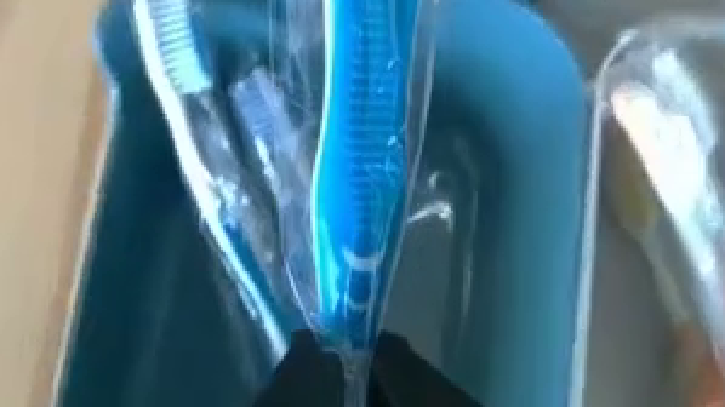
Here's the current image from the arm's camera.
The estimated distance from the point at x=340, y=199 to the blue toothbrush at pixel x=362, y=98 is 0.013 metres.
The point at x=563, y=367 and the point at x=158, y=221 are 0.140 metres apart.
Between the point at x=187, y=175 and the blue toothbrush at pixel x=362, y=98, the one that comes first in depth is the blue toothbrush at pixel x=362, y=98.
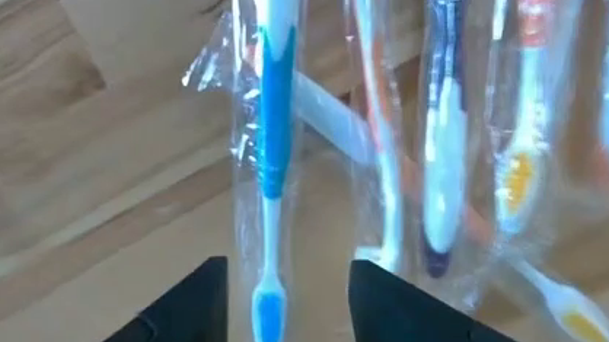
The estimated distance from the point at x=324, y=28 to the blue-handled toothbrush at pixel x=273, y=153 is 0.049 metres.
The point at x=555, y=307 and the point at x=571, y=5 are 0.115 metres apart.
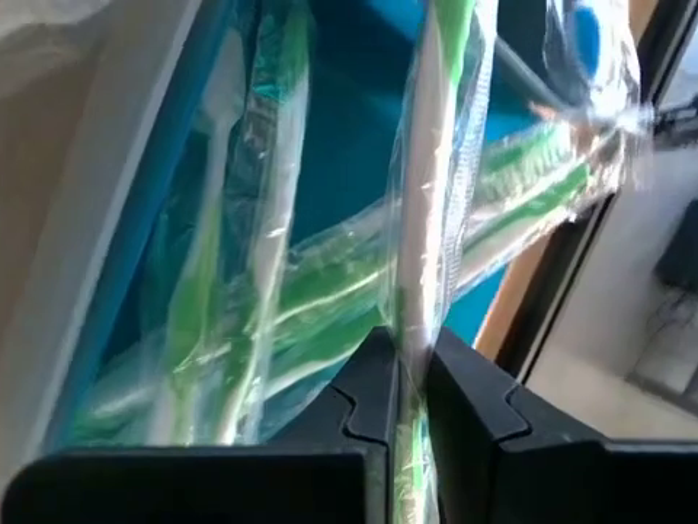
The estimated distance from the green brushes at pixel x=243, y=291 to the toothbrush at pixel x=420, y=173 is 0.069 metres.
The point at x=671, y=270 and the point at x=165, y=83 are 2.752 metres apart.
